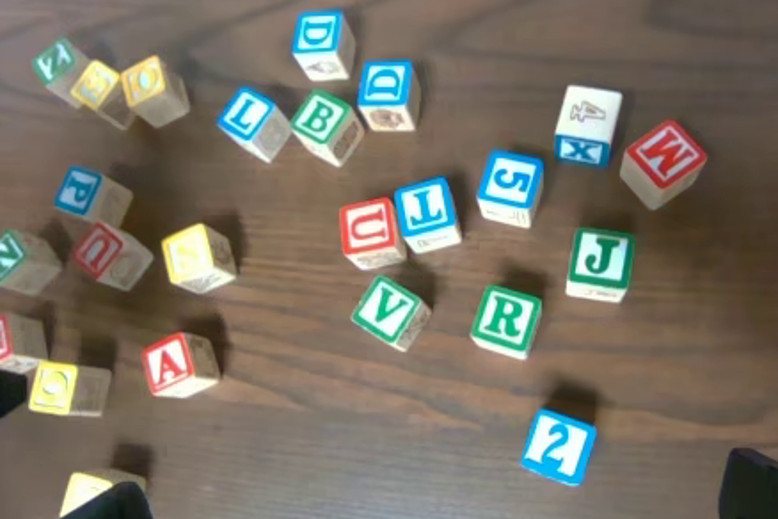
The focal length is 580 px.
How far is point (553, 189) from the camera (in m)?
0.339
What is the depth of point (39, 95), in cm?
44.5
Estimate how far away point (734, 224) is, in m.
0.312
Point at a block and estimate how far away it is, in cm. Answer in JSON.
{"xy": [590, 109], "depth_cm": 31.2}
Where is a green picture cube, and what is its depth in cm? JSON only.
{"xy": [603, 247], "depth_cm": 29.5}
